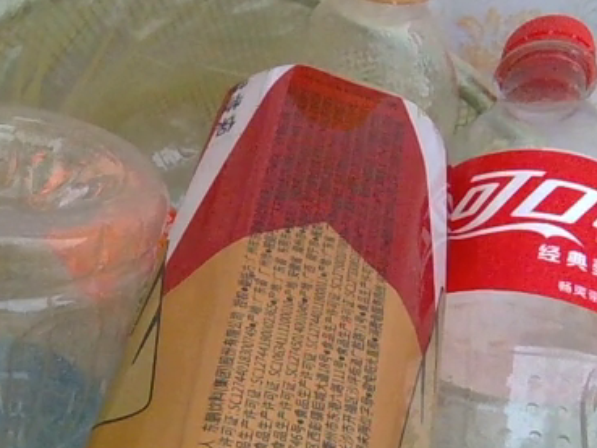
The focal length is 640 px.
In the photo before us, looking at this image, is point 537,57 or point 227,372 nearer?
point 227,372

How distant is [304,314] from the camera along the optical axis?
0.115m

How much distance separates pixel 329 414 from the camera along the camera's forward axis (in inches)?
4.12

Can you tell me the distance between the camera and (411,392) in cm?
11.7

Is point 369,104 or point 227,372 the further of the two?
point 369,104

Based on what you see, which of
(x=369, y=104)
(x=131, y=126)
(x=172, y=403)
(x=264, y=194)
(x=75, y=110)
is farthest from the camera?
(x=131, y=126)

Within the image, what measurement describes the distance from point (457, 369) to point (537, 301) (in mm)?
25

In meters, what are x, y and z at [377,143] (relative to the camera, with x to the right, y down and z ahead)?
(0.018, -0.018, 0.152)

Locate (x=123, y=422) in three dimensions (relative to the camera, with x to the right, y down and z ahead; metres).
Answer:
(-0.030, 0.034, 0.103)

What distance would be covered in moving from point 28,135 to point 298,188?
59 millimetres

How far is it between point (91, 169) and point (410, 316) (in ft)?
0.235

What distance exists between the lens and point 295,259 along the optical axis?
0.122 metres

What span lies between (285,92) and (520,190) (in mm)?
69

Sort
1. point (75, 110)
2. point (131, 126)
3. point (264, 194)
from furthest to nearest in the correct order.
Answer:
point (131, 126) > point (75, 110) > point (264, 194)

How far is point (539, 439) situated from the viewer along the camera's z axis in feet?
0.483

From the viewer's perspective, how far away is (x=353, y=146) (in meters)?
0.148

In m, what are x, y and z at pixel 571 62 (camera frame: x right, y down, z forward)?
(0.092, -0.054, 0.235)

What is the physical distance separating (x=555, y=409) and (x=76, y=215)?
0.375 ft

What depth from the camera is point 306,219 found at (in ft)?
0.425

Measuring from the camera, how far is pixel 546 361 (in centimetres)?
15.3

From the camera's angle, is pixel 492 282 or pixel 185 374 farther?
pixel 492 282

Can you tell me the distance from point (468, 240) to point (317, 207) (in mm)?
57

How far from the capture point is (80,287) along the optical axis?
0.364 ft
